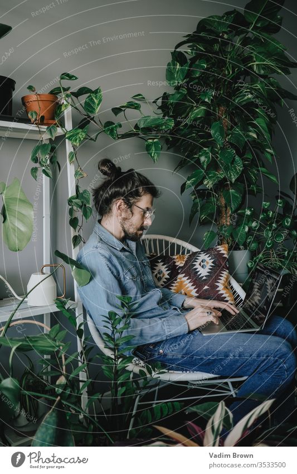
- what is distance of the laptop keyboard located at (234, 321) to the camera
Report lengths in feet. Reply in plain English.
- 8.7ft from the camera.
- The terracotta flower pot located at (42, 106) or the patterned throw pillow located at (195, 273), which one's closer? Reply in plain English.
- The terracotta flower pot is nearer.
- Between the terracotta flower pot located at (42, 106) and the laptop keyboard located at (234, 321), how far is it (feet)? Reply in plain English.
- The distance is about 4.4ft.
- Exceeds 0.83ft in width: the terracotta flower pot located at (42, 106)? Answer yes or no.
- No.
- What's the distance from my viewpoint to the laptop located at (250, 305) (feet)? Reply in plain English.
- Looks like 9.1ft.
